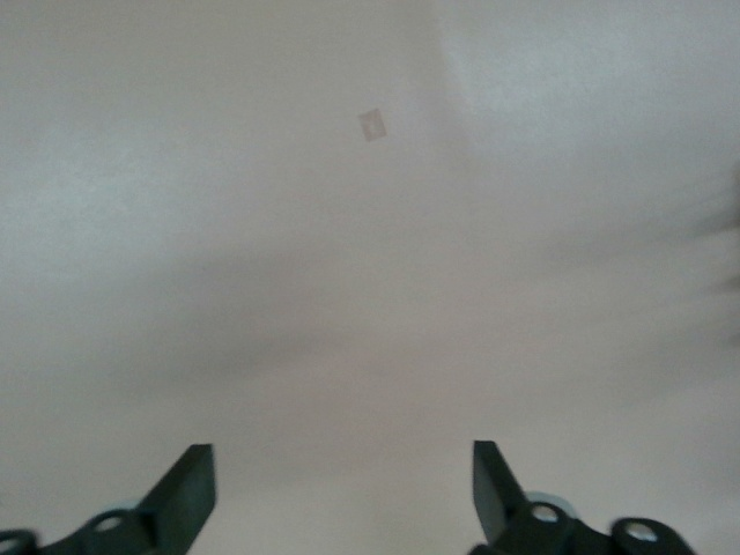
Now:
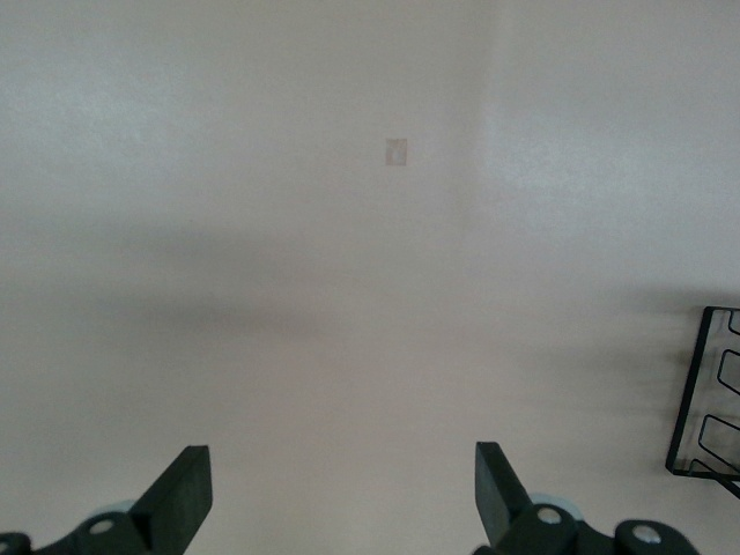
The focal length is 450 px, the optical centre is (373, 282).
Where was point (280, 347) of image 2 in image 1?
[334, 356]
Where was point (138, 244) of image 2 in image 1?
[165, 310]
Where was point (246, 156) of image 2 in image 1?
[231, 188]
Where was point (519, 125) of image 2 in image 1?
[486, 47]
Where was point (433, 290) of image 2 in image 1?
[460, 247]
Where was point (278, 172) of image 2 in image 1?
[266, 191]
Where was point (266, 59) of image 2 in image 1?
[211, 85]
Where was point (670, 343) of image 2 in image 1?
[724, 208]
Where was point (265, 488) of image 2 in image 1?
[371, 490]
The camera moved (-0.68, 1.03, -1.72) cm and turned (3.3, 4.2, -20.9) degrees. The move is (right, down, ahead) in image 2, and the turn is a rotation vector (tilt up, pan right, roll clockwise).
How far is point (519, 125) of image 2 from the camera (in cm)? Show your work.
In image 1: (486, 47)
Lens distortion: small
Without the rotation = (486, 47) rotated by (-3.3, -4.2, 20.9) degrees = (518, 130)
Disparity in y = 130 - 125 = 5 px, too small to triangulate
Depth by eye ≈ 50.3 cm
